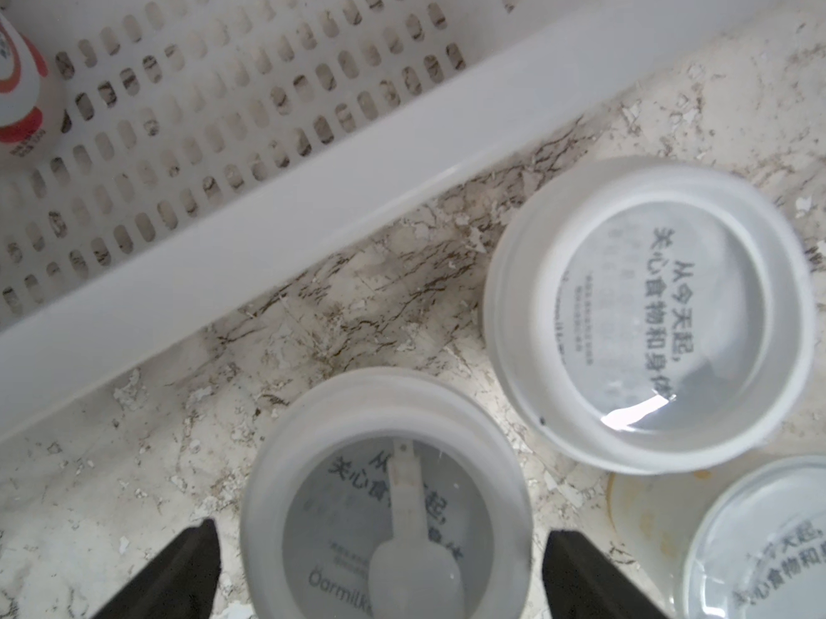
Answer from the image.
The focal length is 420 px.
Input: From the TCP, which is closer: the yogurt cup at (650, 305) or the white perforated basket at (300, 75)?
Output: Nearer: the yogurt cup
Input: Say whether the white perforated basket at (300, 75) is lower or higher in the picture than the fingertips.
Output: Higher
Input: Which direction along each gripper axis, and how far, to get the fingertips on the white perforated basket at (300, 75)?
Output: Left: 31 mm, up: 91 mm and forward: 123 mm
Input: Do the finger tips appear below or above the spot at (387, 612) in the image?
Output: Above
